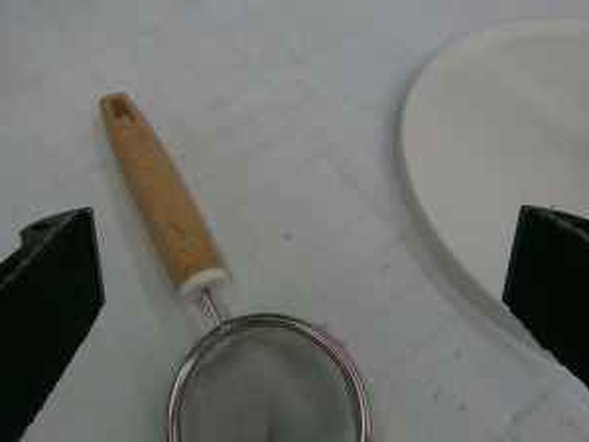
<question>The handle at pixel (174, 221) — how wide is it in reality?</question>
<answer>About 0.9 in, judging by the image.</answer>
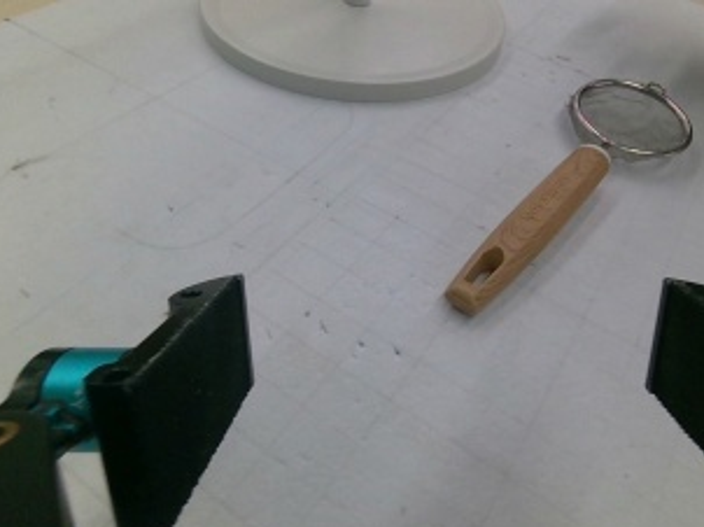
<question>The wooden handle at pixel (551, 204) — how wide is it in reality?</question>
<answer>About 0.8 in, judging by the image.</answer>
